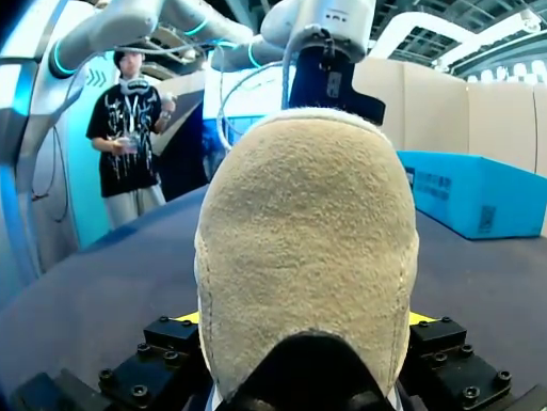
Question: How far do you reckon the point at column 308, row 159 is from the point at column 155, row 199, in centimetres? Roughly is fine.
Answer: About 138 centimetres.

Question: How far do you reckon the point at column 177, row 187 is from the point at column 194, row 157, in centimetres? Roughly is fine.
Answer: About 33 centimetres.

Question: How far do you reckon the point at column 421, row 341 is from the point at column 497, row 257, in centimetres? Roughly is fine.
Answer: About 30 centimetres.

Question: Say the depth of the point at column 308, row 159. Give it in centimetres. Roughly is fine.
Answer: About 6 centimetres.

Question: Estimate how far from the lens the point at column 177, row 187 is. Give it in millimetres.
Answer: About 1856 millimetres.

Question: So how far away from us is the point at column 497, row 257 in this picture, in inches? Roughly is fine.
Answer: About 8 inches.

